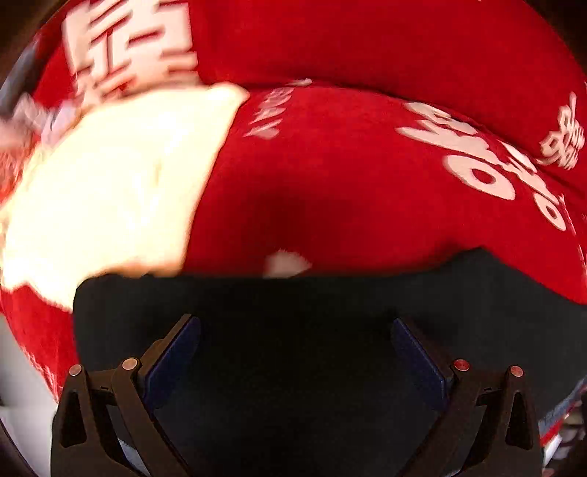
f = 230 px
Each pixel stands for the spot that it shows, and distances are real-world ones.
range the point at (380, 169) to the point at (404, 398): 18 centimetres
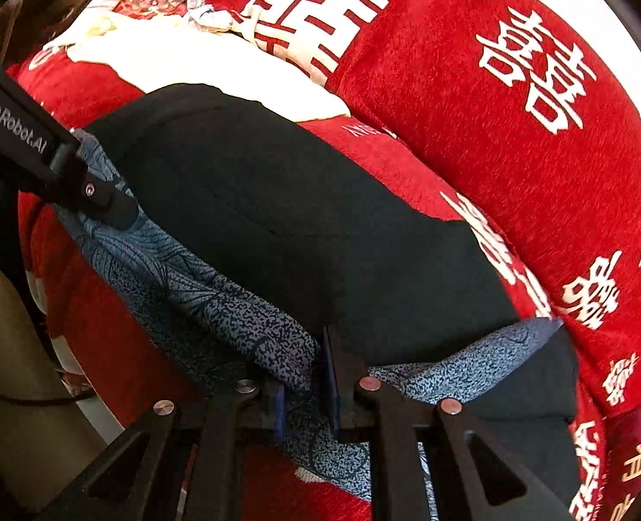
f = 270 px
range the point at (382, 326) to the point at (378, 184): 11 centimetres
